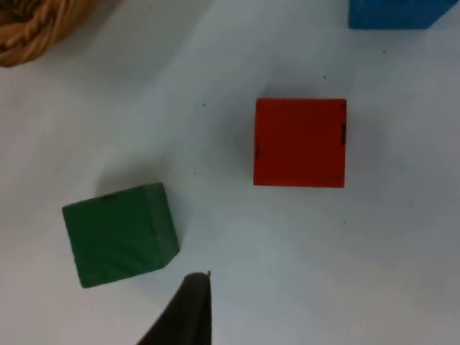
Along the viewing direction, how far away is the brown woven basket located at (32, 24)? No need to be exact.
approx. 23 centimetres
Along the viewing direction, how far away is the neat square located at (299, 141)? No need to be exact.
approx. 24 centimetres
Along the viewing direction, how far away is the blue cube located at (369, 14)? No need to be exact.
approx. 26 centimetres
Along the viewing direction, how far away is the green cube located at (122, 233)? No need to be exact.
approx. 25 centimetres
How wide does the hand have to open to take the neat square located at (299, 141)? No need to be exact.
approx. 5 centimetres
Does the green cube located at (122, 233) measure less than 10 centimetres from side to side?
yes
